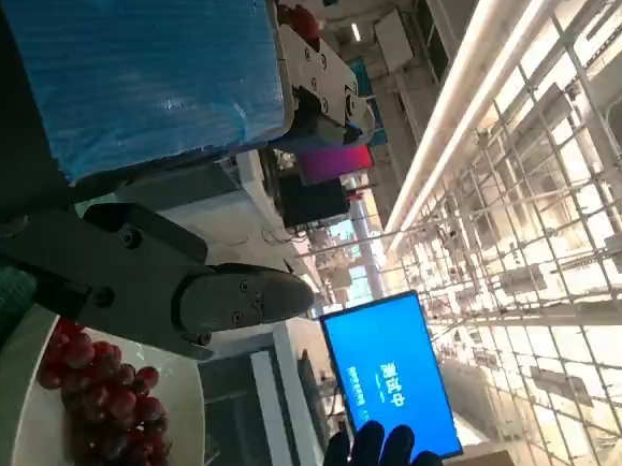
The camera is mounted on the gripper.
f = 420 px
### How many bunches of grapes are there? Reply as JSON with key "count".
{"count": 1}

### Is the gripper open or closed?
I can't tell for certain, because the gripper's jaws aren't clearly visible in full.

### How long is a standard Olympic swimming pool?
50 metres

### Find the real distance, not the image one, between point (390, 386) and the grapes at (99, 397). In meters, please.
1.26

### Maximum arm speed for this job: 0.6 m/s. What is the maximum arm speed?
0.6 m/s

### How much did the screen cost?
The photo doesn't show what the screen cost, so I can't tell.

